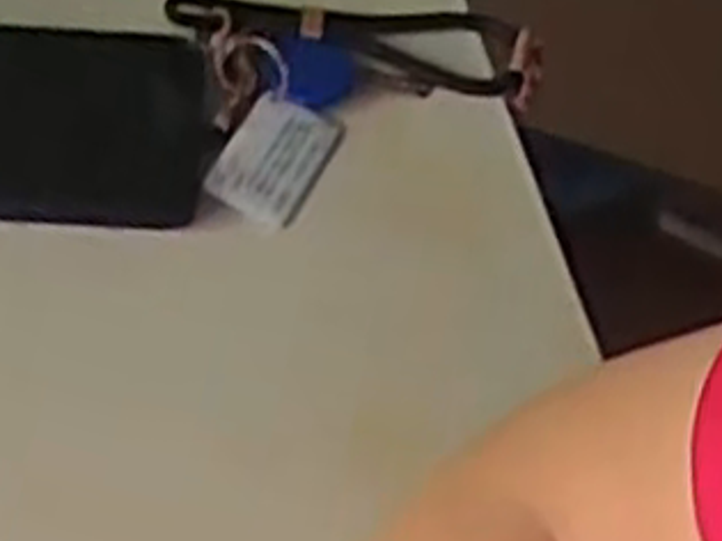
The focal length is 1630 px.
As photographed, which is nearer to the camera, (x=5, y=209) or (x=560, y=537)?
(x=560, y=537)

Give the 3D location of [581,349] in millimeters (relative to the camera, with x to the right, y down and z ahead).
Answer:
(68, 25, 512)

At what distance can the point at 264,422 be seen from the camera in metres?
0.464

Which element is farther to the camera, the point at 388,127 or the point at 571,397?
the point at 388,127

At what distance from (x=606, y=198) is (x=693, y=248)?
63 mm

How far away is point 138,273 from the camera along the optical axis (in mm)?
499

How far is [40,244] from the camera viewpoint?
0.514m

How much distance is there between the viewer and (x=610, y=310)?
1.024 metres

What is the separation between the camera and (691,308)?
1.037 m

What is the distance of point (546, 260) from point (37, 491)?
0.188m

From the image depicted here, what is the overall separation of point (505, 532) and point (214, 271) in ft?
0.499

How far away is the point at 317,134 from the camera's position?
55.6 cm

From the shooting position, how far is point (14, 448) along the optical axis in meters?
0.461

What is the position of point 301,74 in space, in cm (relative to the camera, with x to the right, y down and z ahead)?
(-2.1, -6.8, 56.4)

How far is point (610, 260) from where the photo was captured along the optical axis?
1.010m

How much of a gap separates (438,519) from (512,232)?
0.171m

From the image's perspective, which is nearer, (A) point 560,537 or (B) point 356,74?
(A) point 560,537

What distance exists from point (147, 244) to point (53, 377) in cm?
6.0

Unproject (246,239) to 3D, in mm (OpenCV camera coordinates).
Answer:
(-36, -10, 518)

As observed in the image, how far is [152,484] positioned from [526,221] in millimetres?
169

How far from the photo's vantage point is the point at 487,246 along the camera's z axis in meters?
0.537
